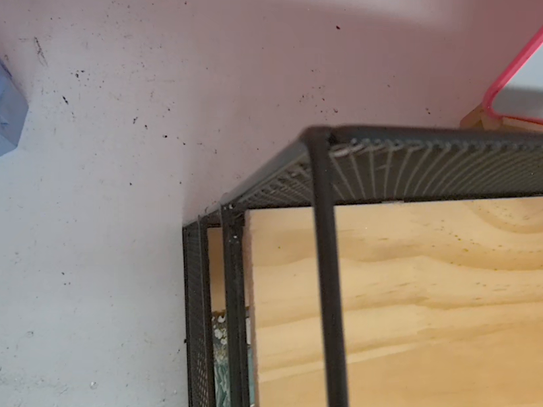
Looking at this photo, would you say the spot at pixel (x=512, y=388) is nearer to the camera than the spot at pixel (x=70, y=90)? Return a boolean.
true
Quick check: how far is the spot at pixel (x=512, y=388) from the spot at pixel (x=70, y=90)? Measure in centimeters.
28.9cm
Tell me how far into the scene the spot at pixel (x=458, y=264) sits, measured from the camera. Measure in centimeters.
16.7cm
How much extra depth does the spot at pixel (x=188, y=299) have over the spot at pixel (x=291, y=249)? Measure in centimeters.
14.1cm
How far off is the spot at pixel (x=405, y=351) from whoever took this picture? Measure in centimeters.
16.0cm
